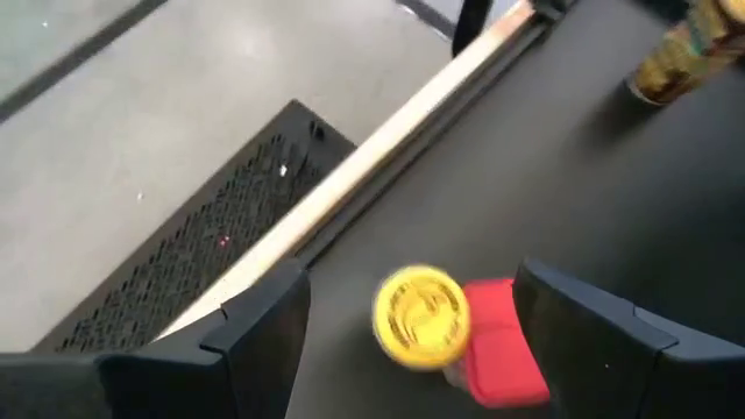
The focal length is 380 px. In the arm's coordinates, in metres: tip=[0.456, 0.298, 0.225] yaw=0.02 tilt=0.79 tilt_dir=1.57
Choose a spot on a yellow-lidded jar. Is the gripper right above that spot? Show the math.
Yellow-lidded jar: pixel (420, 304)
Spot straight below the gripper: (393, 325)
Error right in the image ≈ 0.013 m
Error up in the image ≈ 0.011 m
Image right, in the arm's axes = (cos(yaw), sin(yaw)) = (cos(0.02), sin(0.02)) = (1.000, 0.020)
Image up, in the arm's axes = (-sin(yaw), cos(yaw)) = (-0.020, 1.000)
Move = error right · image right + error up · image up = 0.013 · (1.000, 0.020) + 0.011 · (-0.020, 1.000) = (0.013, 0.011) m
Target = tip + move = (0.456, 0.298) + (0.013, 0.011) = (0.469, 0.309) m
Length of the move = √(0.013² + 0.011²) = 0.017 m
Lined up (within 0.02 m)? 0.017 < 0.02, so yes
